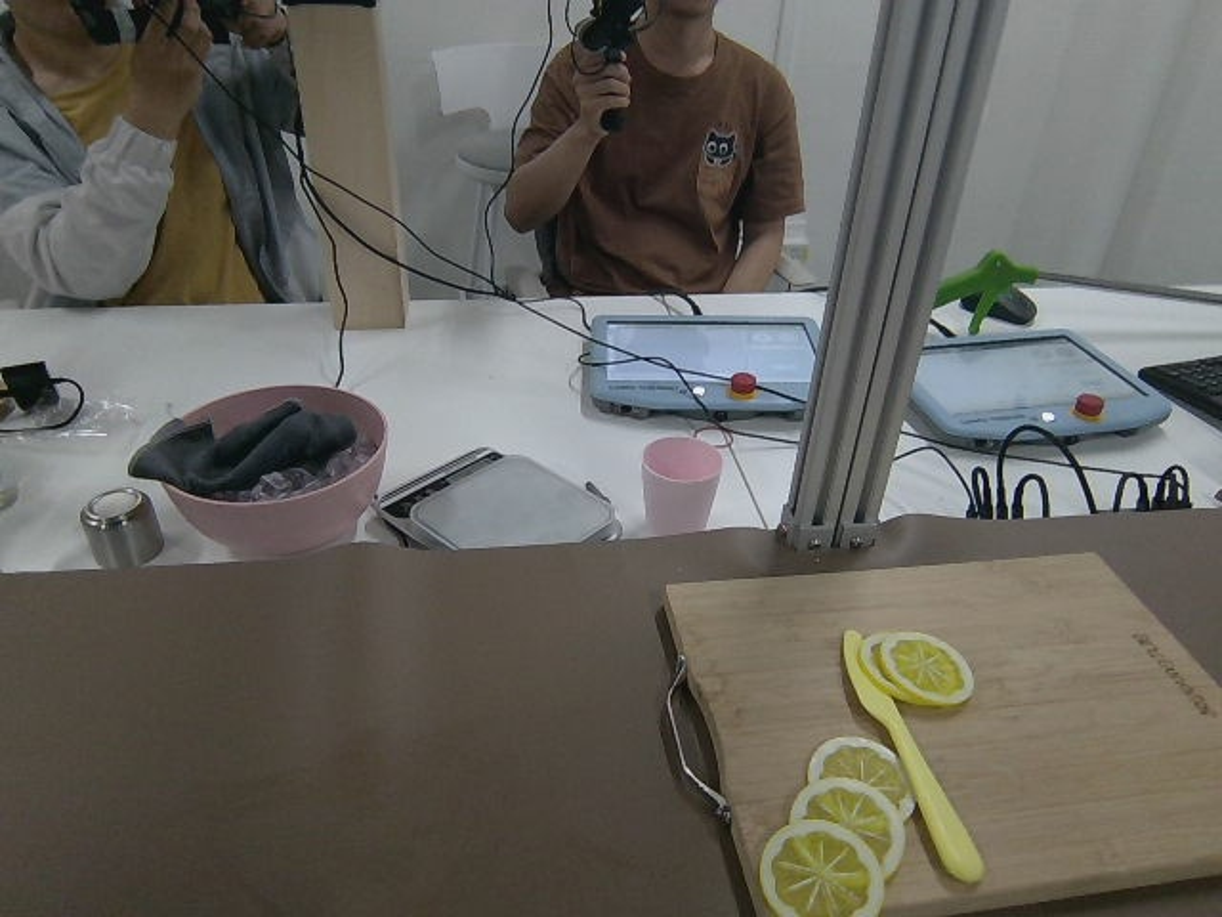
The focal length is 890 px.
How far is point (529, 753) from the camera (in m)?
0.511
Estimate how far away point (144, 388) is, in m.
1.025
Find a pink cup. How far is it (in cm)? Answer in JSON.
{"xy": [680, 467], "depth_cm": 82.8}
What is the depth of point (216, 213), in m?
1.359
